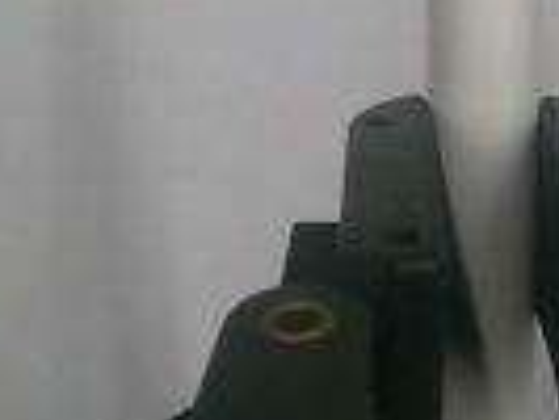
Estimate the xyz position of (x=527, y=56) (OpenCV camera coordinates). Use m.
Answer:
(0.027, -0.016, 0.095)

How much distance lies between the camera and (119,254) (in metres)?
0.202

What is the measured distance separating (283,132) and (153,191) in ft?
0.105

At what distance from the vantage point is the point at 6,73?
0.210 metres

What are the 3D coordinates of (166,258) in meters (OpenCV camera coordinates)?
(-0.024, 0.010, 0.203)

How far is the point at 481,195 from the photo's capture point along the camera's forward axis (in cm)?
9.7

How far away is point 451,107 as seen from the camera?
0.097m

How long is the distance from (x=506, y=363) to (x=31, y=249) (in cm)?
12.8

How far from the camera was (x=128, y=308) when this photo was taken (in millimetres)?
200

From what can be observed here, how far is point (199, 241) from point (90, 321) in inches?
1.09

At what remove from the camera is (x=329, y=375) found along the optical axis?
2.58 inches

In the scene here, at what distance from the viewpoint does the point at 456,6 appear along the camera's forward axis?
3.69 inches

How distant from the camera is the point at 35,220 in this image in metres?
0.203

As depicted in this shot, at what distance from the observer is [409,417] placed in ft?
0.257

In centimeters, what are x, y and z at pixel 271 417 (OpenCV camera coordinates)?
(0.0, 1.4, 6.2)

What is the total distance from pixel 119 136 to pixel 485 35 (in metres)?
0.128
